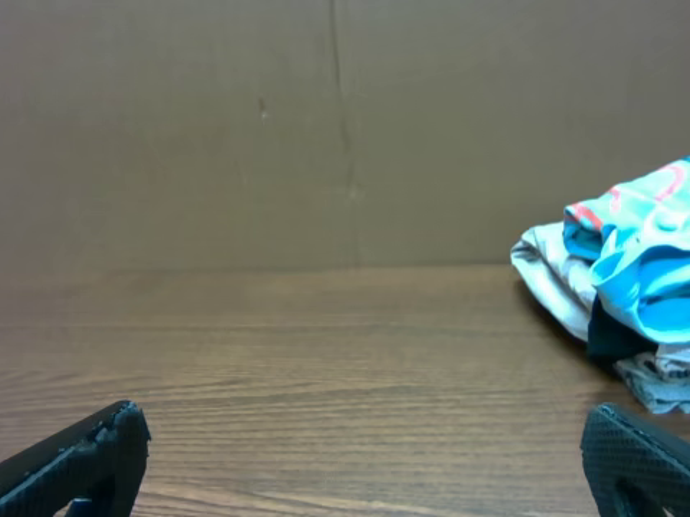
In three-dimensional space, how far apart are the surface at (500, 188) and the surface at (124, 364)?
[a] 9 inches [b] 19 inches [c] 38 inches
[b] 19 inches
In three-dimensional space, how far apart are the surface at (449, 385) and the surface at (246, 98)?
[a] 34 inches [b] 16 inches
[b] 16 inches
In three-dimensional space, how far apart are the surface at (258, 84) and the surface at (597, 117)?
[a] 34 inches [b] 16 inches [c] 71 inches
[b] 16 inches
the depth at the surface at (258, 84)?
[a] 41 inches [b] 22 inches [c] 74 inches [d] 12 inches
[b] 22 inches
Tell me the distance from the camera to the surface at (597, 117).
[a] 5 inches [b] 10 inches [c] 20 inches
[c] 20 inches
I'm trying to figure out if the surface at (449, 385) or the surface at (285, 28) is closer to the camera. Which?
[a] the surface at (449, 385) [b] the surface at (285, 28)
[a] the surface at (449, 385)
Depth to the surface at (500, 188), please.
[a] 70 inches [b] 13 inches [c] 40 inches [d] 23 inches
[d] 23 inches
